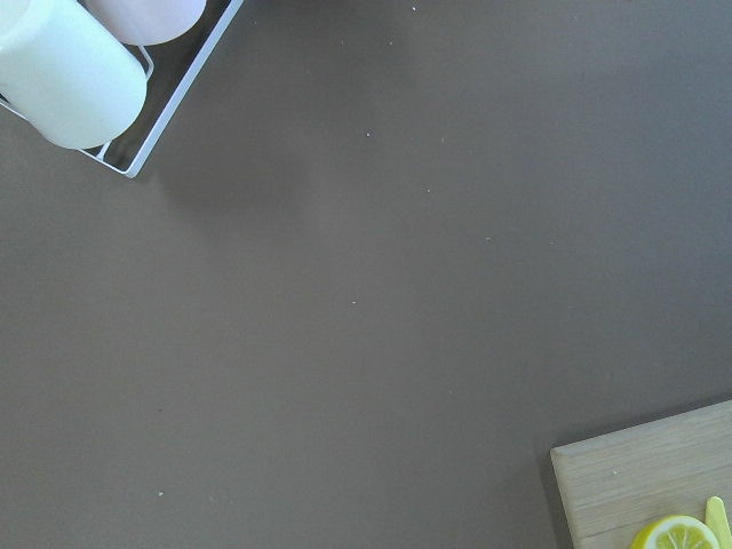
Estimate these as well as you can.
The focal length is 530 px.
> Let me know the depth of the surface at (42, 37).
From the viewpoint of this photo, the surface at (42, 37) is 26.2 centimeters away.
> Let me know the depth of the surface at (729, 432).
From the viewpoint of this photo, the surface at (729, 432) is 40.6 centimeters away.
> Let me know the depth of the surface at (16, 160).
From the viewpoint of this photo, the surface at (16, 160) is 41.2 centimeters away.
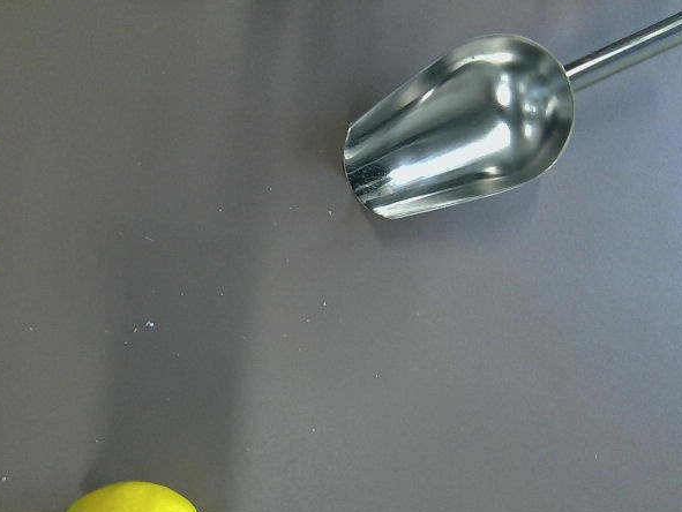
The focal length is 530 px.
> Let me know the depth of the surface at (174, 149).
From the viewpoint of this photo, the surface at (174, 149) is 36.3 centimeters away.
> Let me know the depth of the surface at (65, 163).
From the viewpoint of this photo, the surface at (65, 163) is 35.9 centimeters away.
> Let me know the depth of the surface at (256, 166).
From the viewpoint of this photo, the surface at (256, 166) is 36.6 centimeters away.
